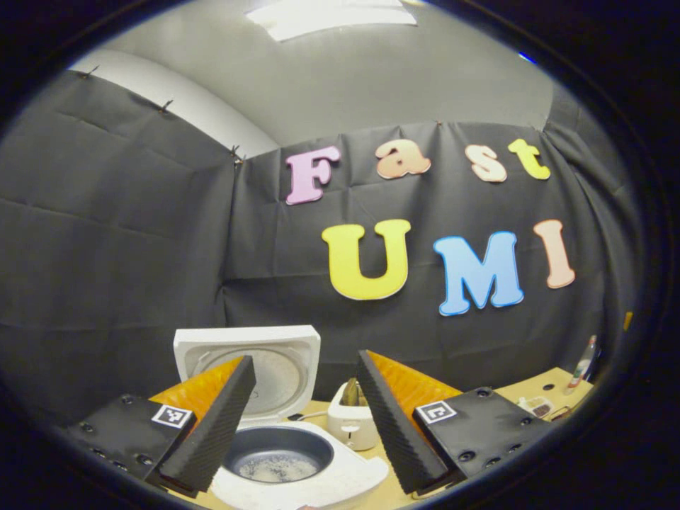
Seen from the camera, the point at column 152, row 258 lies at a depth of 622mm.
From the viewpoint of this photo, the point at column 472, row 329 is 645mm away.
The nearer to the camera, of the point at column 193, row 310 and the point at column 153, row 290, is the point at column 153, row 290.
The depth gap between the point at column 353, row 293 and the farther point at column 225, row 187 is 280mm.
